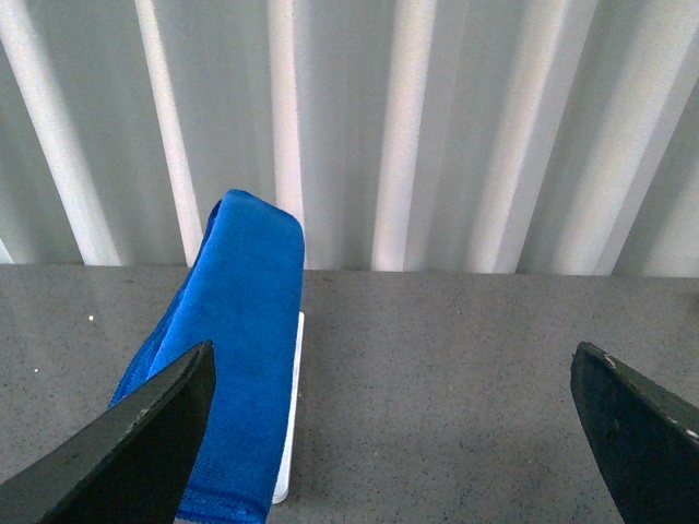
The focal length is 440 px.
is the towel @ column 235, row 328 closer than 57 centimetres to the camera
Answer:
Yep.
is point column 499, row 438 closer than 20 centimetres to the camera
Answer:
Nope.
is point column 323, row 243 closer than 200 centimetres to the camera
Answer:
Yep.
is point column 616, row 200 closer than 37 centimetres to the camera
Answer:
Nope.
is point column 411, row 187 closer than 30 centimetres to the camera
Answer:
Nope.
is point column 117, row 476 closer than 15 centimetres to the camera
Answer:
Yep.
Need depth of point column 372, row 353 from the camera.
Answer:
52.4 centimetres.
